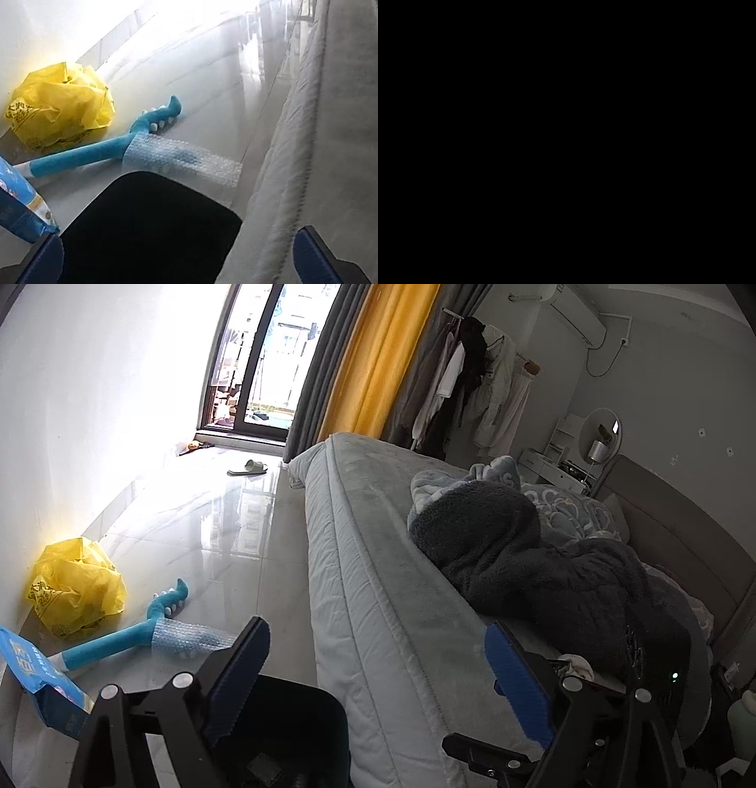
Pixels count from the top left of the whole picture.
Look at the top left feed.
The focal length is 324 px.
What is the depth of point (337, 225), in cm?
18.3
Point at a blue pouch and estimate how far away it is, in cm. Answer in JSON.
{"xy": [0, 187], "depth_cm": 58.4}
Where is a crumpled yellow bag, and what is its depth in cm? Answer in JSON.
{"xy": [60, 111], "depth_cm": 89.7}
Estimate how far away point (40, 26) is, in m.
0.976
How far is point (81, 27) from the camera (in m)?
1.152
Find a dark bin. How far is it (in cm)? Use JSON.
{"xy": [149, 261], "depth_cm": 58.8}
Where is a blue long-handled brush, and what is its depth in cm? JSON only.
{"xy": [100, 150], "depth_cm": 85.3}
